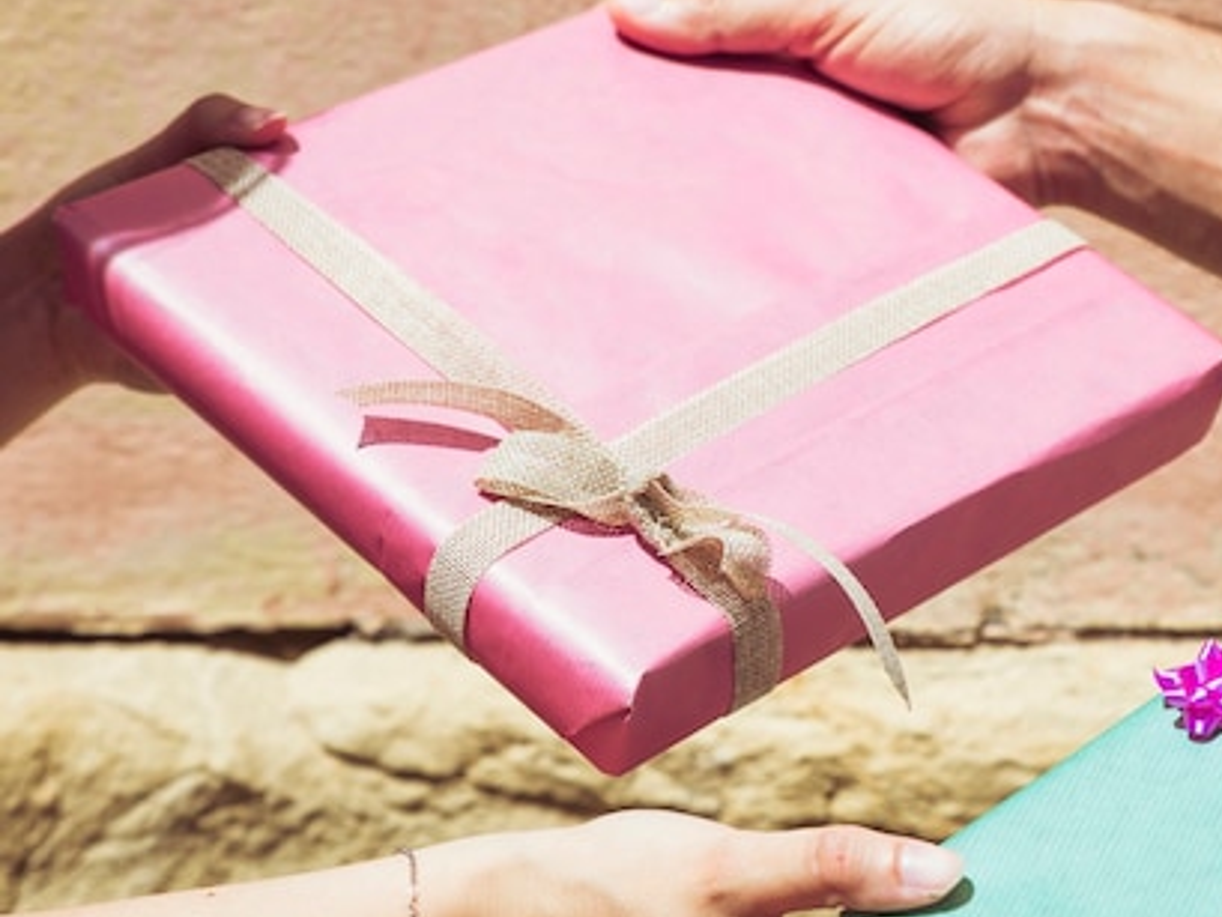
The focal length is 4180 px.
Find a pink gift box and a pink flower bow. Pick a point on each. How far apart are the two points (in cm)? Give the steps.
Pink gift box: at (634, 327), depth ≈ 105.9 cm
Pink flower bow: at (1220, 691), depth ≈ 102.7 cm
Gap in the image plane ≈ 17.3 cm
Depth gap = 105.9 - 102.7 = 3.2 cm
Distance = √(gap in the image plane² + depth gap²) = √(17.3² + 3.2²) = 17.6 cm
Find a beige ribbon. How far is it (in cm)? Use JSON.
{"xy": [640, 458], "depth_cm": 102.4}
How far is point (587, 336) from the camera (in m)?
1.054
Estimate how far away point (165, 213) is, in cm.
107.8
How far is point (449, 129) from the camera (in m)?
1.110
